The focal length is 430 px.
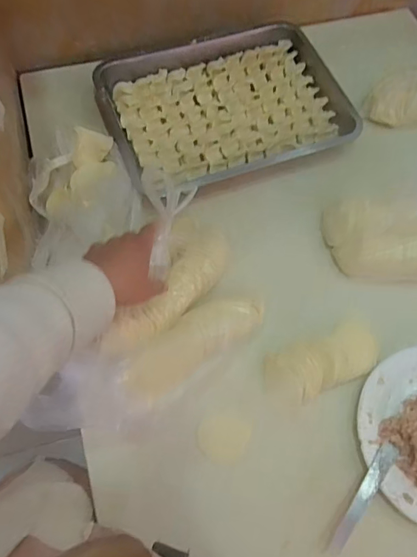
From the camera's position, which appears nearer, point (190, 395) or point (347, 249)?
point (190, 395)

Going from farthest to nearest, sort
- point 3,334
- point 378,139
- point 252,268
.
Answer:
1. point 378,139
2. point 252,268
3. point 3,334

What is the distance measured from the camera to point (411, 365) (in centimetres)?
58.9

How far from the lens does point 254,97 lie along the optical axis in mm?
769

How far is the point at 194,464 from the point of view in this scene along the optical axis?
1.762 feet

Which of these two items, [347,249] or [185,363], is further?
[347,249]

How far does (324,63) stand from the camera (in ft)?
2.57

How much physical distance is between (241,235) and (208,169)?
0.13m

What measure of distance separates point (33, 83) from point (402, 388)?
788 millimetres

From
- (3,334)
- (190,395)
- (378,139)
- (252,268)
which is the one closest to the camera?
(3,334)

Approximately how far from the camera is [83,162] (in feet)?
2.17

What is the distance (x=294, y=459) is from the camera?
537mm

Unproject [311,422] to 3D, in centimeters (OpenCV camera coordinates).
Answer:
(13.1, 18.3, 55.3)

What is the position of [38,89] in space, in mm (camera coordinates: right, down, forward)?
(-304, -338, 776)

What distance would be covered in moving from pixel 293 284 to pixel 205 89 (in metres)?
0.40

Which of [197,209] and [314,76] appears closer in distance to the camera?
[197,209]

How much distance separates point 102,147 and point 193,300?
0.941 ft

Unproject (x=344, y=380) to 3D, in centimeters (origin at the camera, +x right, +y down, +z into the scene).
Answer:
(17.8, 13.3, 56.6)

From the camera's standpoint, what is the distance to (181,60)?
30.97 inches

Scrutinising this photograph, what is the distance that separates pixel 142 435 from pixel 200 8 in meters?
0.75

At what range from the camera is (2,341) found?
29.8cm

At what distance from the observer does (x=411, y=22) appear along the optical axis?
766mm

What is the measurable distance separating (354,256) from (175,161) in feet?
1.05
